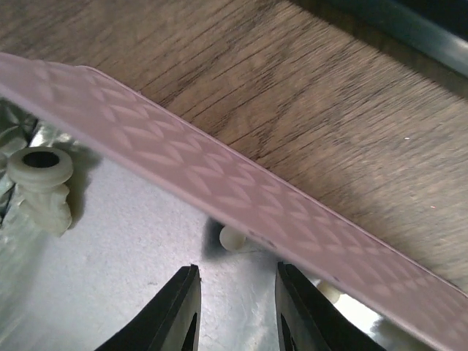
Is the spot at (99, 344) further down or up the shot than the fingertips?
Down.
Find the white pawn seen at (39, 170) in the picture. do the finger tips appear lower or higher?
Lower.
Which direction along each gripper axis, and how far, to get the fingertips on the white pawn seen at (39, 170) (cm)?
Left 6.3 cm, up 3.6 cm, forward 1.0 cm.
